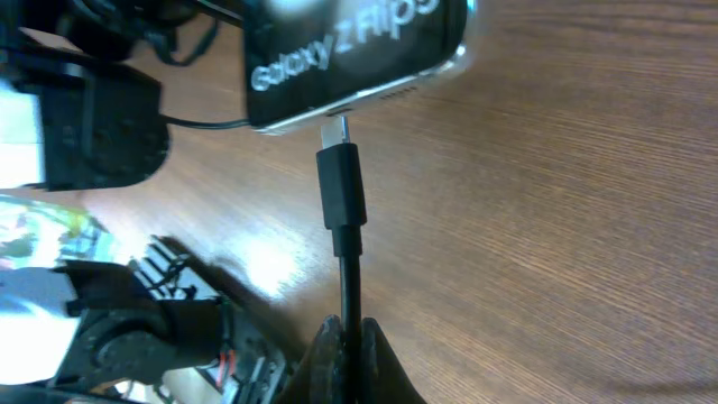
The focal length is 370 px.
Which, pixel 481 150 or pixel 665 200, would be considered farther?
pixel 481 150

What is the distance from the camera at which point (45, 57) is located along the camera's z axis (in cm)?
17.8

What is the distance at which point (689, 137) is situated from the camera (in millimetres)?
217

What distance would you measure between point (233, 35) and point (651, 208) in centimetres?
53.5

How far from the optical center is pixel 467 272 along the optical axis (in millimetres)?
273

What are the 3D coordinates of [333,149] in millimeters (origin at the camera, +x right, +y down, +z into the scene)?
(-5, -12, 87)

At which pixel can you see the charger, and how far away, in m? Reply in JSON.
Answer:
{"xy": [342, 185], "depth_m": 0.086}

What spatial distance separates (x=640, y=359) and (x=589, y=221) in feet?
0.274

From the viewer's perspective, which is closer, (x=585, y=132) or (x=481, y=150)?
(x=585, y=132)

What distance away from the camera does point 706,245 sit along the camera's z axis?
0.665 feet

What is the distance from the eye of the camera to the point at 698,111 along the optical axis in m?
0.217

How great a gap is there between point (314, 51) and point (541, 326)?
23.3cm

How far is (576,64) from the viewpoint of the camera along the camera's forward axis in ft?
0.858

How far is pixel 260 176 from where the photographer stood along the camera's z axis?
0.426 m

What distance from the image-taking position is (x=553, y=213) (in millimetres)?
249

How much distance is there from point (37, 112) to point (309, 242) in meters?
0.232

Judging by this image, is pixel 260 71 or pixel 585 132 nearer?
pixel 260 71

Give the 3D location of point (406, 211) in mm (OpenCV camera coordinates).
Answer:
(43, 9, 312)
